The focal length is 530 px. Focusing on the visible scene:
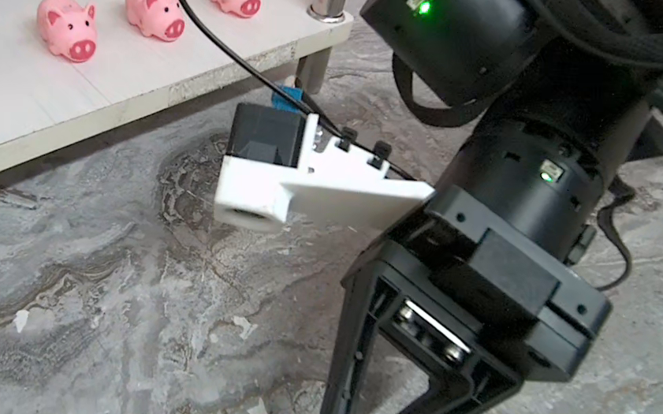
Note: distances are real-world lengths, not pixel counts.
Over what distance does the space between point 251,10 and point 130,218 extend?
173 millimetres

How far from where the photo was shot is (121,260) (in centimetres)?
28.6

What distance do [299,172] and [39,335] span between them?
0.506 ft

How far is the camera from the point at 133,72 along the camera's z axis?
0.998 feet

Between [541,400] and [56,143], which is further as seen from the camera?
[541,400]

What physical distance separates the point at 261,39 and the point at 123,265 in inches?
7.05

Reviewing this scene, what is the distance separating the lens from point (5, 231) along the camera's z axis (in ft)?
0.903

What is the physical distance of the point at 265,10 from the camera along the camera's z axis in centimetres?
40.2

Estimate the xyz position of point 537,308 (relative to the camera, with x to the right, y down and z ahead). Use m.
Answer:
(0.061, 0.029, 0.186)

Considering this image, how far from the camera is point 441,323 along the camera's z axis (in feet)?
0.668

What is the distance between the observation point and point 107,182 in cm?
32.3

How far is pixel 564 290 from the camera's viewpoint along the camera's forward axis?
7.50 inches

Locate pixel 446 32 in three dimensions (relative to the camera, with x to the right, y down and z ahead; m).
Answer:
(0.041, -0.063, 0.217)

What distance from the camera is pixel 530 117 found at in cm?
22.5

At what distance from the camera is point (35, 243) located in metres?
0.276

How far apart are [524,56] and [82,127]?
21.3 centimetres

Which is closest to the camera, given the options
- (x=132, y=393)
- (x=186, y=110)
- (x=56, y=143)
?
(x=132, y=393)

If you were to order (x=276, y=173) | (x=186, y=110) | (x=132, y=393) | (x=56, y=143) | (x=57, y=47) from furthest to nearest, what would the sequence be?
(x=186, y=110), (x=57, y=47), (x=56, y=143), (x=132, y=393), (x=276, y=173)

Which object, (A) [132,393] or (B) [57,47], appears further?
(B) [57,47]

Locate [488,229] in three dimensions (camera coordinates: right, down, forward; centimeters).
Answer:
(4.8, 0.6, 19.0)

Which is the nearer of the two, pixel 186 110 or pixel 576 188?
pixel 576 188

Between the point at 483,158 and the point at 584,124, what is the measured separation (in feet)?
0.121

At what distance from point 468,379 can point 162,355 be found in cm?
14.1
